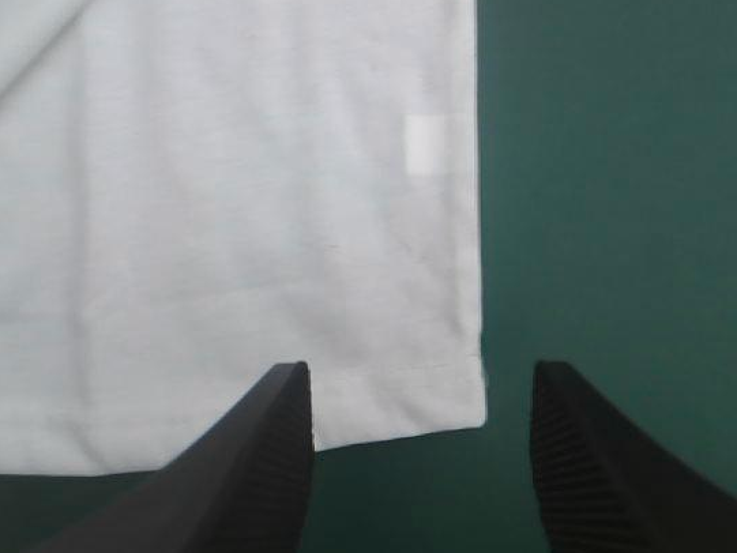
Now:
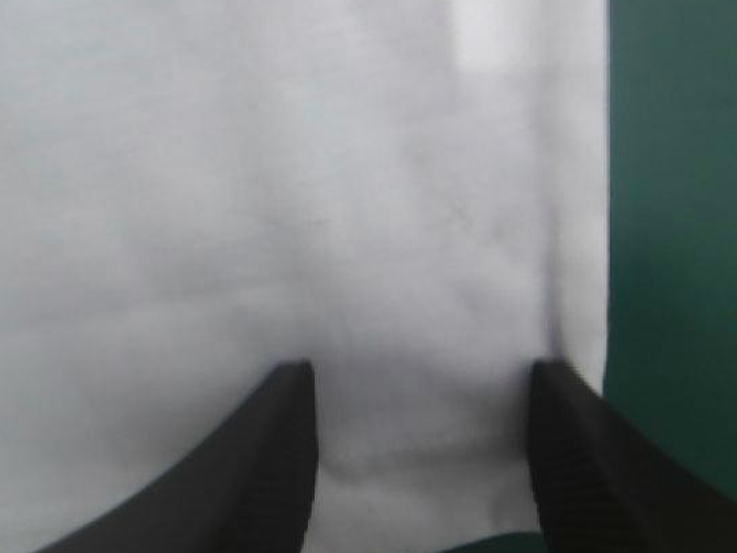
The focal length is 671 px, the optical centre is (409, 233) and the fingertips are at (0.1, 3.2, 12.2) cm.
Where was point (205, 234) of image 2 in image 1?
[271, 251]
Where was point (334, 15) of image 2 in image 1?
[350, 147]
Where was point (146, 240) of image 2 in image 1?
[239, 254]
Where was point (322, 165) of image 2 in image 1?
[337, 217]
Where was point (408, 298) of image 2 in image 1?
[376, 289]
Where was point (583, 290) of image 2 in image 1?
[467, 286]
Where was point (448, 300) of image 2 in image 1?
[397, 291]
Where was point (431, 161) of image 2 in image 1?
[391, 218]
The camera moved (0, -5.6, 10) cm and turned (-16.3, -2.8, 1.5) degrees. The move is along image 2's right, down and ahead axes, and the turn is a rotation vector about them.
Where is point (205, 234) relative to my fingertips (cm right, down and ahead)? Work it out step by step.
In image 1: (271, 251)
Lens distortion: small
With the camera's turn undone = (271, 251) rotated by (16.3, 2.8, -1.5) degrees = (299, 60)
Parallax in y = 60 - 234 = -174 px
Pixels from centre = 60 - 233 = -173 px
Depth = (focal length * move down - pixels from centre * move ahead) / parallax = (671 * (-5.6) - (-173) * 10) / (-174) = (-3757.6 - (-1730)) / (-174) = -2027.6 / (-174) = 11.7 cm
Right of the camera = (x - centre x) * depth / focal length = (205 - 409) * 11.7 / 671 = -3.6 cm
Down from the camera = (y - centre y) * depth / focal length = (234 - 233) * 11.7 / 671 = 0.0 cm
From the fingertips = (right, down, depth) - fingertips = (-3.6, 0.0, 11.7) - (0.1, 3.2, 12.2) = (-3.7, -3.2, -0.5) cm
Is that point where the fingertips would close? no
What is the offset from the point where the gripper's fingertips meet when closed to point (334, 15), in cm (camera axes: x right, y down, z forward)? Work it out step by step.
In image 1: (350, 147)
Lens distortion: small
With the camera's turn undone = (350, 147) rotated by (16.3, 2.8, -1.5) degrees = (375, -58)
Parallax in y = -58 - 15 = -73 px
Pixels from centre = -58 - 233 = -291 px
Depth = (focal length * move down - pixels from centre * move ahead) / parallax = (671 * (-5.6) - (-291) * 10) / (-73) = (-3757.6 - (-2910)) / (-73) = -847.6 / (-73) = 11.6 cm
Right of the camera = (x - centre x) * depth / focal length = (334 - 409) * 11.6 / 671 = -1.3 cm
Down from the camera = (y - centre y) * depth / focal length = (15 - 233) * 11.6 / 671 = -3.8 cm
From the fingertips = (right, down, depth) - fingertips = (-1.3, -3.8, 11.6) - (0.1, 3.2, 12.2) = (-1.4, -7.0, -0.6) cm
Is that point where the fingertips would close? no
